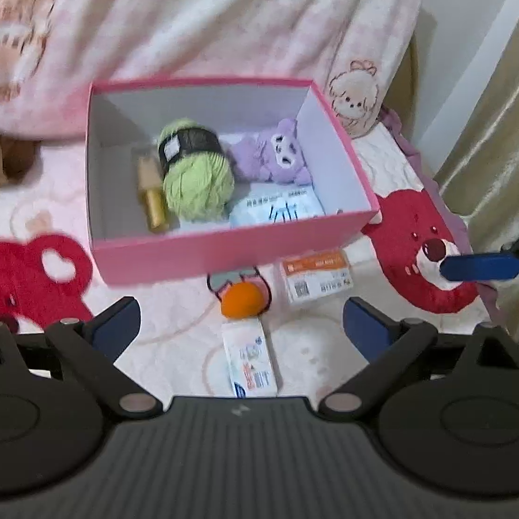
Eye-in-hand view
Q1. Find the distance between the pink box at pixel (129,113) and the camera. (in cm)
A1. 40.4 cm.

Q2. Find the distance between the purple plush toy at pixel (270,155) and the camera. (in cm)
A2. 44.8 cm.

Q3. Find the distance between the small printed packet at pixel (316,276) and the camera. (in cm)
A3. 38.2 cm.

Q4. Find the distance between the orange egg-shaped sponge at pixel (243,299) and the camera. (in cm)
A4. 34.6 cm.

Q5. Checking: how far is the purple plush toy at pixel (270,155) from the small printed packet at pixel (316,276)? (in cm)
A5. 16.8 cm.

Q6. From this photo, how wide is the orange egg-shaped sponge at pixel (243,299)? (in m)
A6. 0.046 m.

